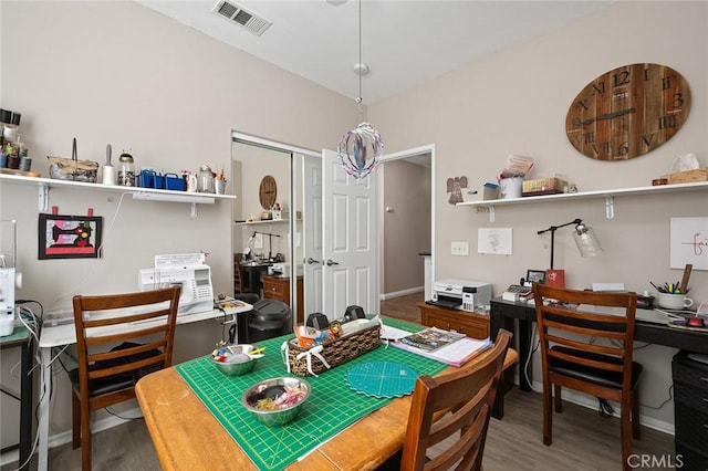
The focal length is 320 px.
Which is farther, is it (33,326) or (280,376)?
(33,326)

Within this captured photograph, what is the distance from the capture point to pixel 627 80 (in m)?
2.12

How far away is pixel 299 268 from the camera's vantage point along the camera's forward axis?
3.83 metres

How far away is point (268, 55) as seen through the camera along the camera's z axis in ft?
9.17

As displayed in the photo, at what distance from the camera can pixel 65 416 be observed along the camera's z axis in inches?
76.3

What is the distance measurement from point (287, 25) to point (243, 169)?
3.31 metres

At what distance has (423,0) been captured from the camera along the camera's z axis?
213 cm

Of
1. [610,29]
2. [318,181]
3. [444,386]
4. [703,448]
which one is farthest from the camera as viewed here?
[318,181]

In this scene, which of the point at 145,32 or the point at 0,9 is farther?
the point at 145,32

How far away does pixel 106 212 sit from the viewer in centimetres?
206

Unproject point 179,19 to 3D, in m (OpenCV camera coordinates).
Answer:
(-1.30, -1.61, 2.35)

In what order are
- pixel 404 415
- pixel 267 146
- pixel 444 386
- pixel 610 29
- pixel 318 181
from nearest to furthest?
pixel 444 386 < pixel 404 415 < pixel 610 29 < pixel 267 146 < pixel 318 181

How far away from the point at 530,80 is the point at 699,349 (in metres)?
2.10

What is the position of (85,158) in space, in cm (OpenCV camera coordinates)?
(-169, -48, 199)

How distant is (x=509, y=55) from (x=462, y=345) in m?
2.53

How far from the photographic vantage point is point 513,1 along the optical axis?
2.16 meters

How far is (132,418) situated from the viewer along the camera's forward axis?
214 centimetres

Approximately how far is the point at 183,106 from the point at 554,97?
9.32 feet

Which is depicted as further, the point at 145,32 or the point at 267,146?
the point at 267,146

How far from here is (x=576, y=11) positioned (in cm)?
225

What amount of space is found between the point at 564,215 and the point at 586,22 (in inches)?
54.7

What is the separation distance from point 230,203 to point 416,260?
457cm

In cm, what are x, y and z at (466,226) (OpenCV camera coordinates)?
(105, -9, 295)
